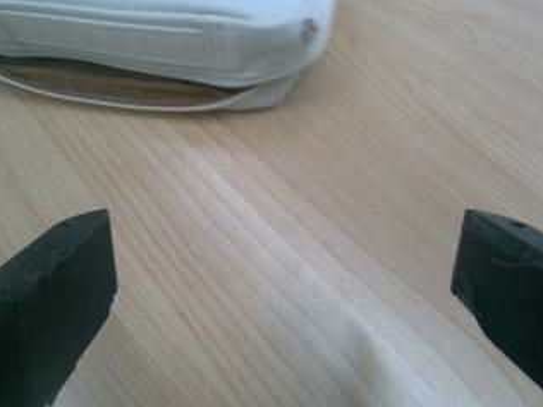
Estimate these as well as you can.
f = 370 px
Out of the spot at (6, 90) and the pouch near (136, 38), the one further from the camera is the spot at (6, 90).
The distance from the camera to the spot at (521, 203) exceeds that to the spot at (449, 382) by 3.7 cm.
Looking through the camera, the spot at (497, 201) is about 17.5 cm away.
The range from the camera to the spot at (339, 225) is 16.9 cm.
In camera coordinates, the spot at (392, 98) has a depth of 20.7 cm.
The spot at (126, 225) sits 17.0 cm from the camera.
As the crow flies, the pouch near (136, 38) to the spot at (497, 201) is 18.4 cm.
